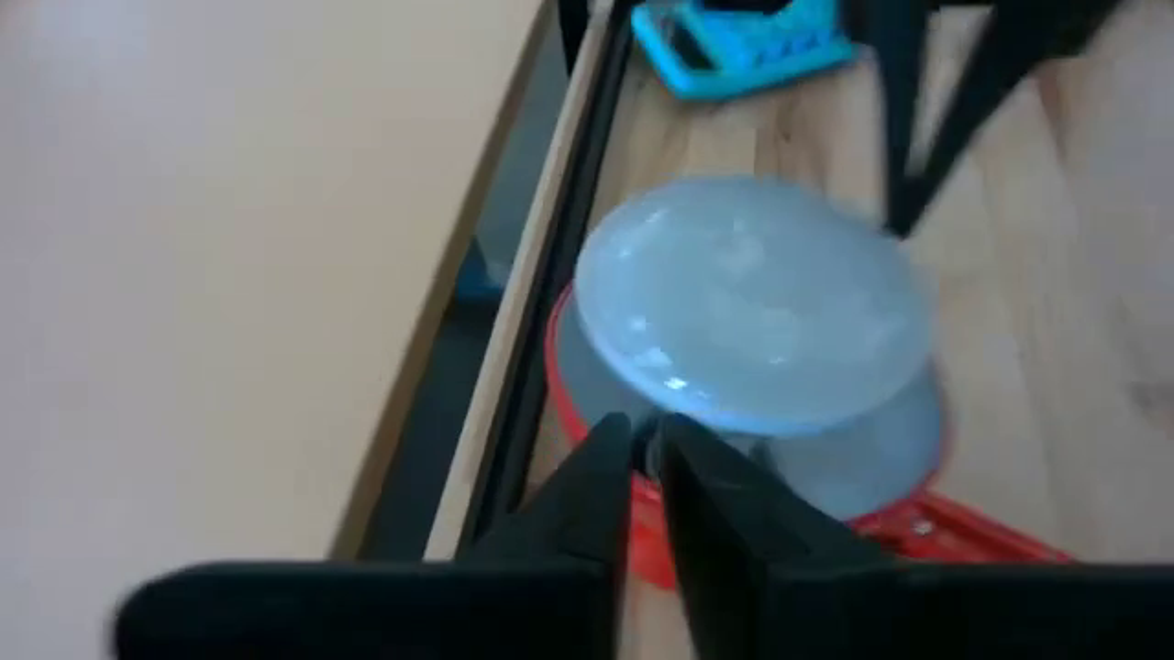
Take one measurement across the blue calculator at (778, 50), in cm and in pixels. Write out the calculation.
Real size ≈ 15.2 cm
Opposite edges: (644, 50), (853, 50)
Apparent size = 853 − 644 = 209 px
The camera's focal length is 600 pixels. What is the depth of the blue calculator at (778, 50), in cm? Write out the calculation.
Depth = focal length × real size / apparent size = 600 × 15.2 / 209 = 43.6 cm
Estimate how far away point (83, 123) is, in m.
0.514
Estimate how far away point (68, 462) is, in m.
0.328
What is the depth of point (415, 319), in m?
0.352
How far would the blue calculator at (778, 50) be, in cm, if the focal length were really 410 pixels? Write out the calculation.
Depth = focal length × real size / apparent size = 410 × 15.2 / 209 = 29.8 cm
